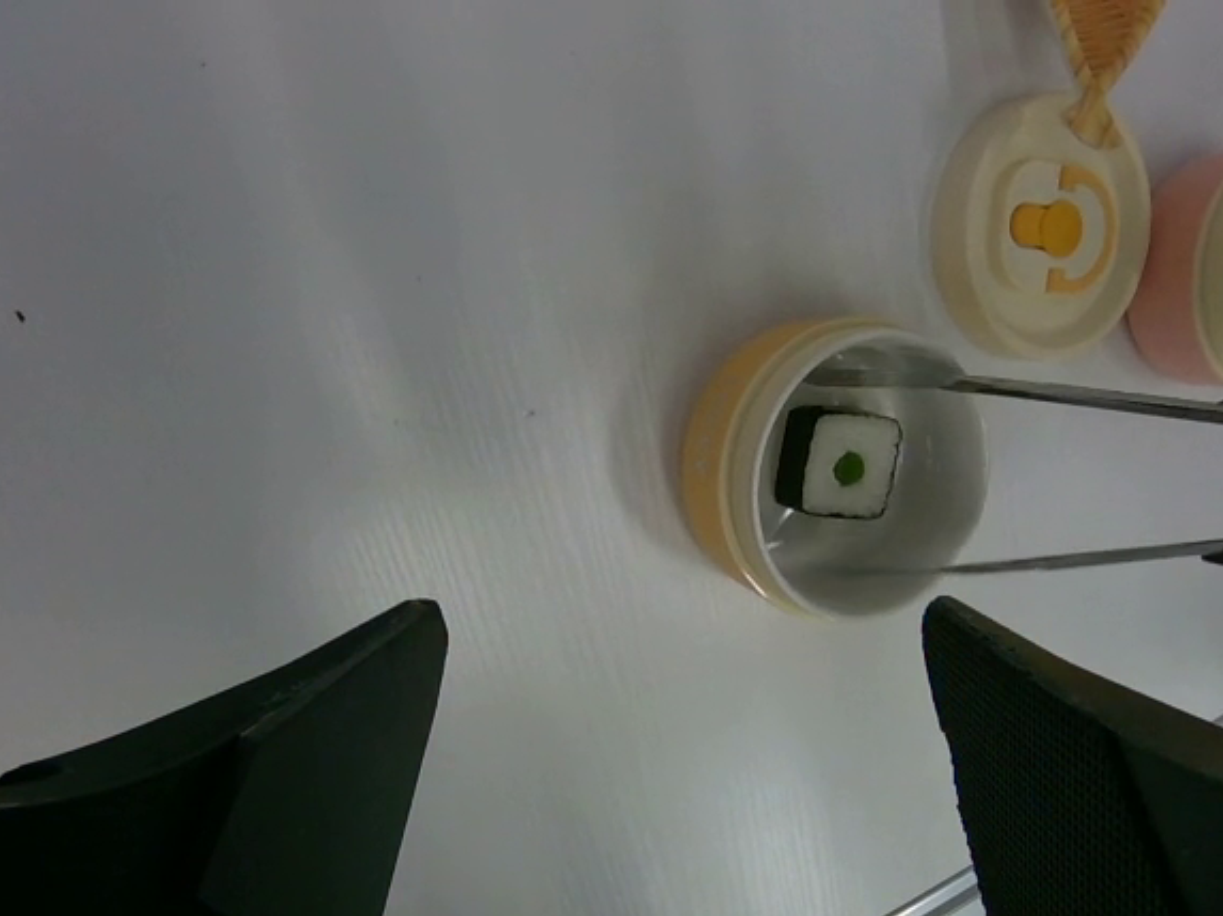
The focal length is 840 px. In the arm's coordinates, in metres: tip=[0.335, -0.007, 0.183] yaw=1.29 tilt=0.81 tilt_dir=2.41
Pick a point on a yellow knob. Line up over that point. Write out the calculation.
Yellow knob: at (1051, 229)
Spot straight below the gripper: (489, 502)
Error right in the image ≈ 0.249 m
Error up in the image ≈ 0.108 m
Image right, in the arm's axes = (cos(yaw), sin(yaw)) = (cos(1.29), sin(1.29)) = (0.277, 0.961)
Image up, in the arm's axes = (-sin(yaw), cos(yaw)) = (-0.961, 0.277)
Move = error right × image right + error up × image up = 0.249 × (0.277, 0.961) + 0.108 × (-0.961, 0.277) = (-0.035, 0.269) m
Target = tip + move = (0.335, -0.007) + (-0.035, 0.269) = (0.300, 0.262) m
Distance to move = √((-0.035)² + 0.269²) = 0.271 m
Lined up before the move (within 0.02 m)? 0.271 ≥ 0.02, so no
